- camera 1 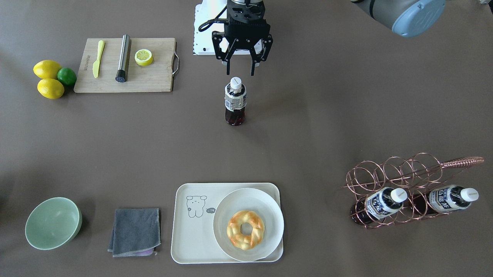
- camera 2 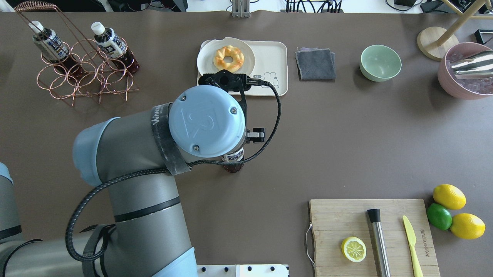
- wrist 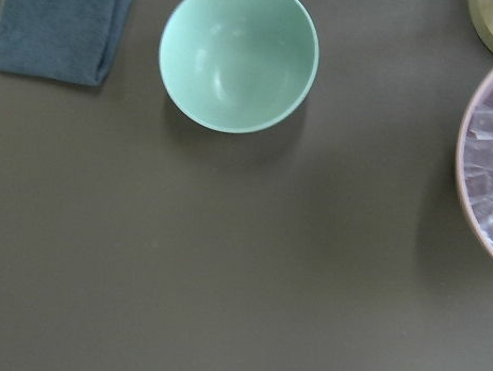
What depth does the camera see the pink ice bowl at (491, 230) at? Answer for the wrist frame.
348 millimetres.

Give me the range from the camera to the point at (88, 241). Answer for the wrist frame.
470 millimetres.

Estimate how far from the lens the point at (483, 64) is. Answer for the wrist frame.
425 millimetres.

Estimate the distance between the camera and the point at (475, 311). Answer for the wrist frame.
402 millimetres.

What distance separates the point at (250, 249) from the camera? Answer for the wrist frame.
442 millimetres.

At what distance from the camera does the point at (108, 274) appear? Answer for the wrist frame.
462 millimetres.

